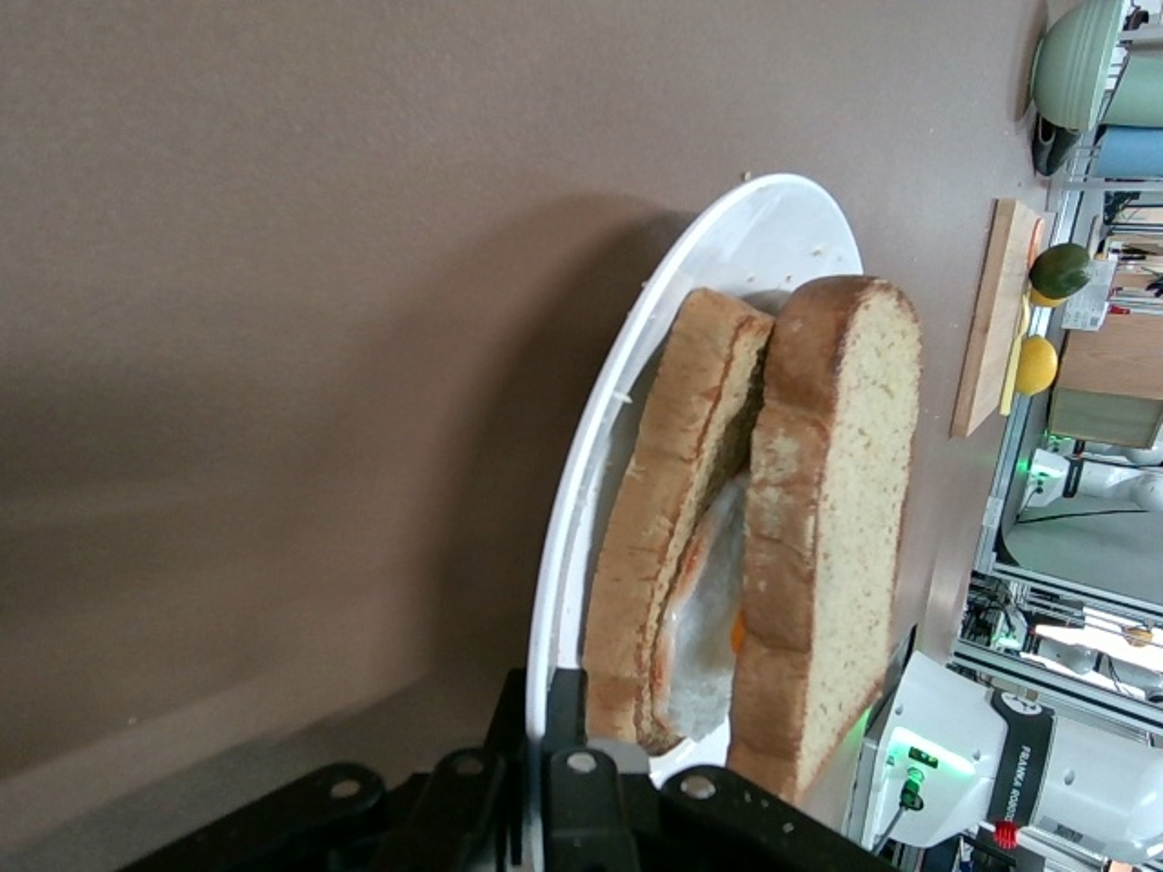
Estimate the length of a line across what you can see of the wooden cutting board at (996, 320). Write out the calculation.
Actual span ≈ 23.8 cm
Edges: (975, 430), (1020, 202)
Span in the image = √((1020 − 975)² + (430 − 202)²) = 232 px
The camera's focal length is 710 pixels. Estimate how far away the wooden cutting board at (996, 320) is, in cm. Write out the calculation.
Distance from the camera = focal length × actual span ÷ span in the image = 710 × 23.8 ÷ 232 = 72.8 cm
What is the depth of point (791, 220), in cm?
18.6
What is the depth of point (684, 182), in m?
0.196
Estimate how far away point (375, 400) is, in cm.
12.6
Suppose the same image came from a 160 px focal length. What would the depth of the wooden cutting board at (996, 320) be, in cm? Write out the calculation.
Distance from the camera = focal length × actual span ÷ span in the image = 160 × 23.8 ÷ 232 = 16.4 cm
